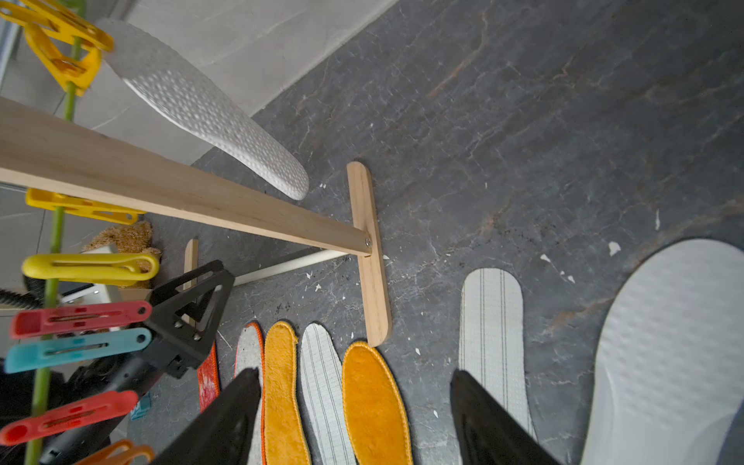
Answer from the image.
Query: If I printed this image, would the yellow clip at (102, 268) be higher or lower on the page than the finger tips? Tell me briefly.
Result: The yellow clip at (102, 268) is higher in the image.
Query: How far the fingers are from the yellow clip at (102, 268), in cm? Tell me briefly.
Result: From the fingertips, the distance to the yellow clip at (102, 268) comes to 17.3 centimeters.
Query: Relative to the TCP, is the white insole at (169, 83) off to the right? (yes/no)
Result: no
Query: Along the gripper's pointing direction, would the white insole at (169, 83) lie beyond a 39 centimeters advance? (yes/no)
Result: no
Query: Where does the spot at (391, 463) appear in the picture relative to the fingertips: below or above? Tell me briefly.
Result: The spot at (391, 463) appears below the fingertips in the picture.
